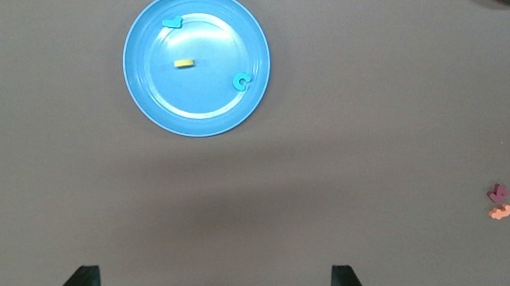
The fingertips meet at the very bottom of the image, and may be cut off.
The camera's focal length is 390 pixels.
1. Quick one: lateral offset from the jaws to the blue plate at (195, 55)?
5.5 cm to the left
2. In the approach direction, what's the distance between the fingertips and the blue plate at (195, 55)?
38.7 cm
